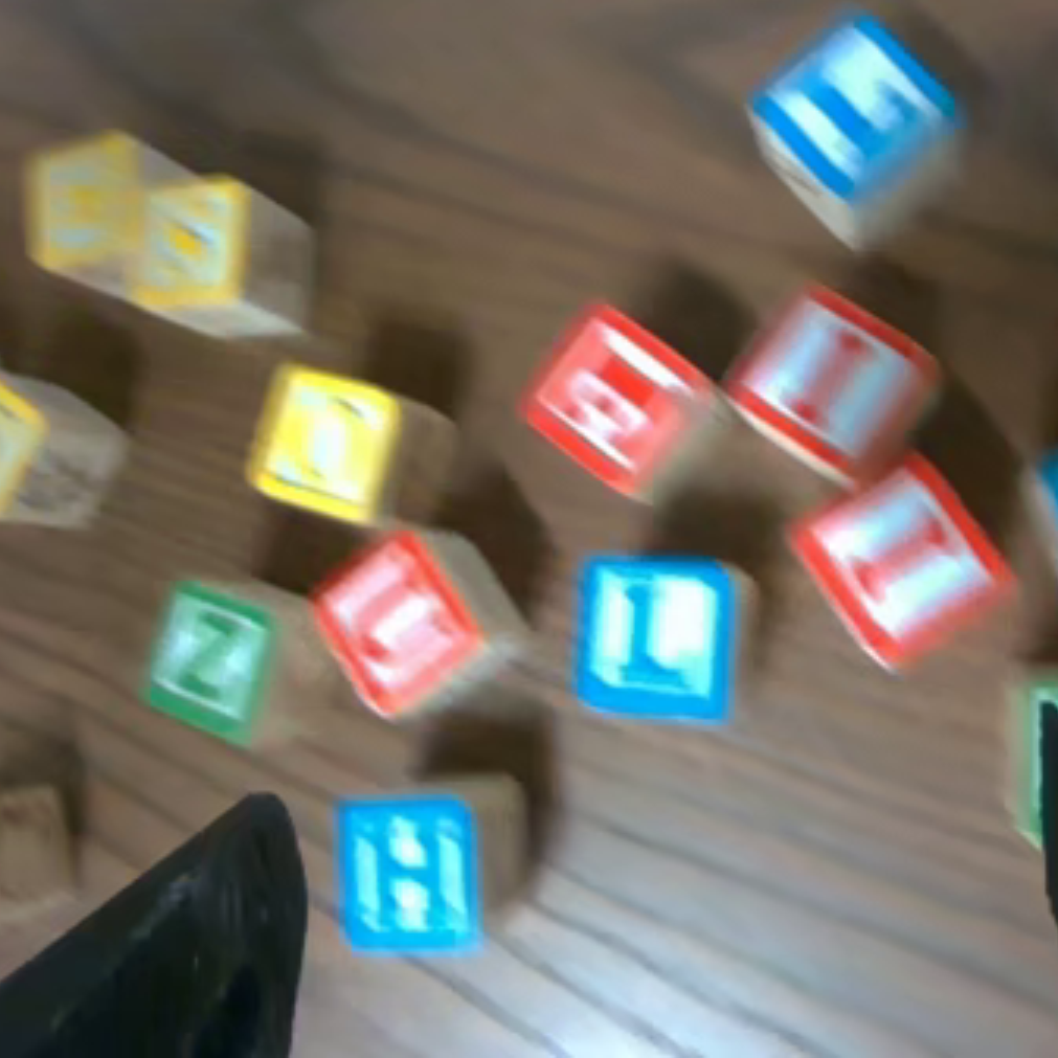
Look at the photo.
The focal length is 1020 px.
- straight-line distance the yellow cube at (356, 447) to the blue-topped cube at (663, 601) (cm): 7.9
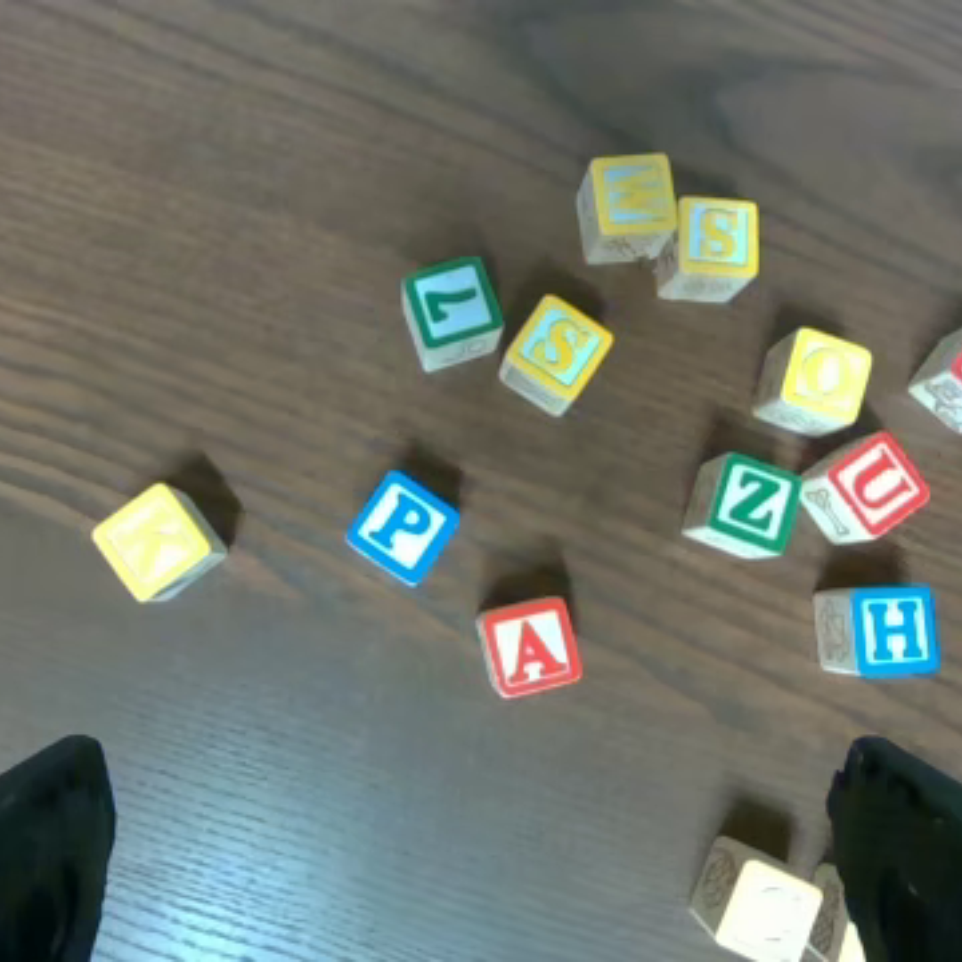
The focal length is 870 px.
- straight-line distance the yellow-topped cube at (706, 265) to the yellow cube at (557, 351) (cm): 6.6
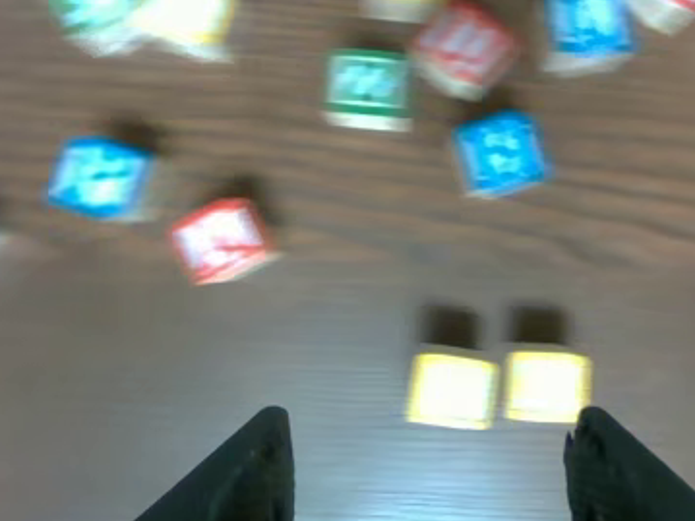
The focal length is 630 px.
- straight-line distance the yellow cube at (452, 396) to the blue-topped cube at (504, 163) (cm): 10.5
